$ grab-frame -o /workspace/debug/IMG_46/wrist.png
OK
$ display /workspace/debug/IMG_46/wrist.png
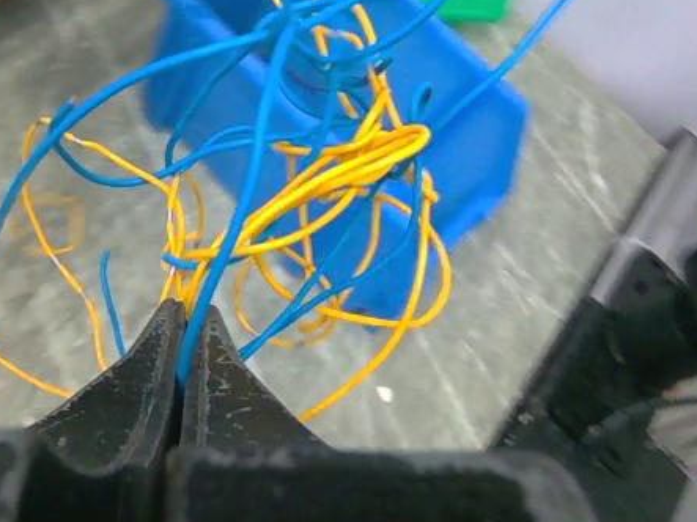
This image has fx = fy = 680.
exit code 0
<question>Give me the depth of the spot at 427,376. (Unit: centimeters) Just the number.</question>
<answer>47.4</answer>
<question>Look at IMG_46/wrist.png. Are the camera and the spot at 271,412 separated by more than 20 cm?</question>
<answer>No</answer>
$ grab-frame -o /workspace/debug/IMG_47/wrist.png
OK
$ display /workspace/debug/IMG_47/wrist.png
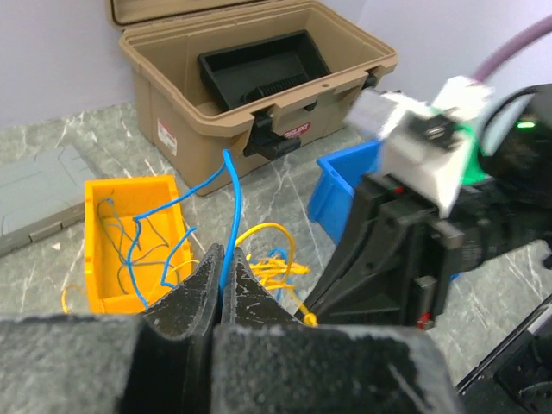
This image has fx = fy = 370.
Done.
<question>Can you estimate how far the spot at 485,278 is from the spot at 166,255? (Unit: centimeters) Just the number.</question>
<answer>52.2</answer>
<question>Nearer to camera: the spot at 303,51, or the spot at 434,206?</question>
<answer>spot at 434,206</answer>
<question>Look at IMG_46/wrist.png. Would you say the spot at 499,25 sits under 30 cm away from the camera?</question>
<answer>No</answer>
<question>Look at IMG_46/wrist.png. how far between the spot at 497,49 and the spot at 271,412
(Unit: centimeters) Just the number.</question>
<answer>63.7</answer>
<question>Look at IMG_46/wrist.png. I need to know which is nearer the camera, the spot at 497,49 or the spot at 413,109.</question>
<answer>spot at 413,109</answer>
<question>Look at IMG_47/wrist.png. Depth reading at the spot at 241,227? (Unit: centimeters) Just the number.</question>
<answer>59.0</answer>
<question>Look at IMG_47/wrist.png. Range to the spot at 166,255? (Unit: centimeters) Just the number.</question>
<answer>52.1</answer>
